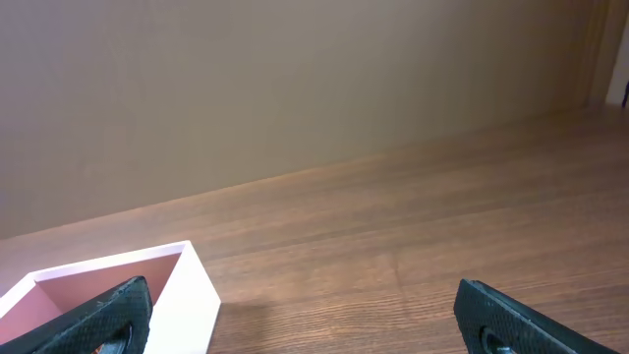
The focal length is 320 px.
In this picture, how far from the camera is the plain wall located at x=294, y=80? In centimetres, please. Return JSON.
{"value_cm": 56.9}
In this picture, how far from the camera is the surface at x=367, y=292? In centimetres, please. Return JSON.
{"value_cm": 33.4}
In this picture, how far from the camera is the surface at x=336, y=224? In centimetres, please. Return JSON.
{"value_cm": 45.6}
